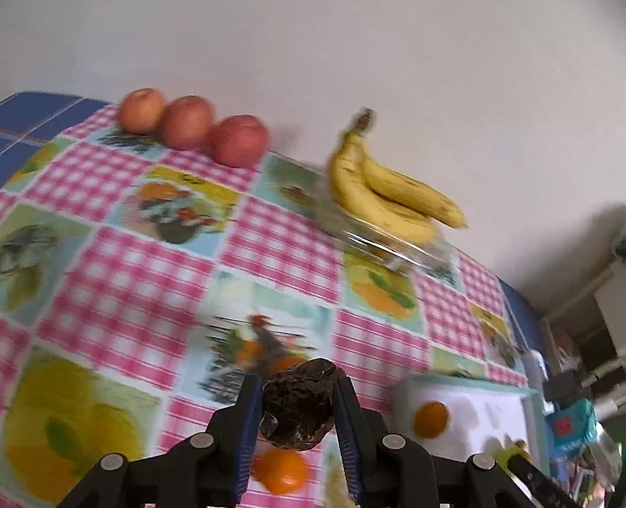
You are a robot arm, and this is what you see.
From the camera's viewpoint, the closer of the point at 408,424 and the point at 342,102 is the point at 408,424.
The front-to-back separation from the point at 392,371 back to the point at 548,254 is 24.3cm.
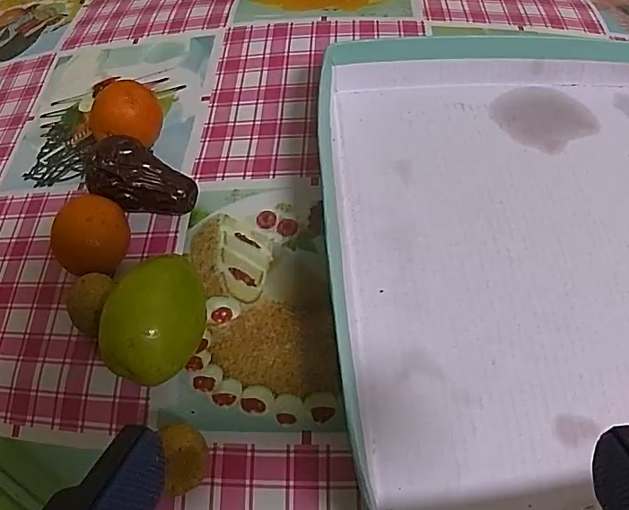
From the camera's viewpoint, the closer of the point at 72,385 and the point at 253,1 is the point at 72,385.
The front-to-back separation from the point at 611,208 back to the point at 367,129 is 3.6cm.
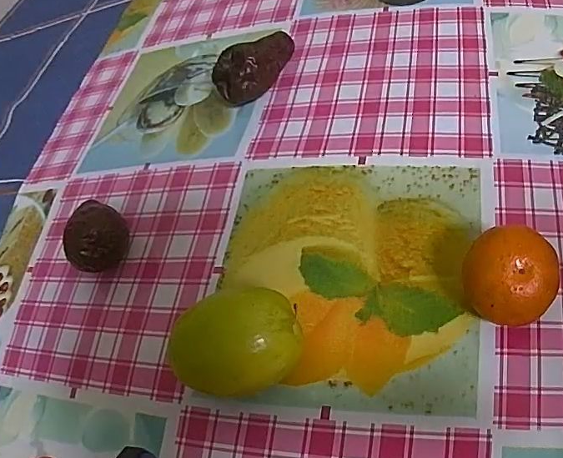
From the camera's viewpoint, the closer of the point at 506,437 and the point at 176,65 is the point at 506,437.
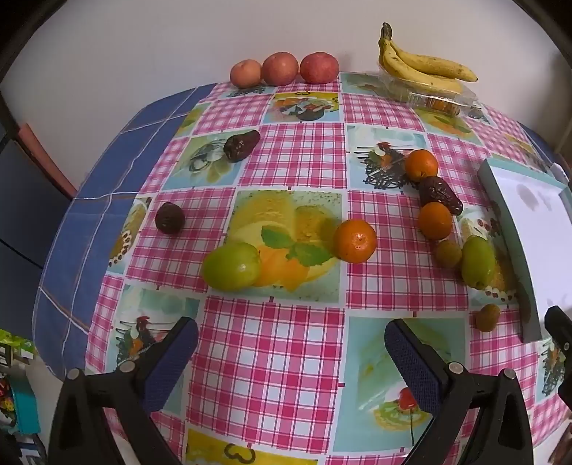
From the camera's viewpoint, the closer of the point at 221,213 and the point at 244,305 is the point at 244,305.
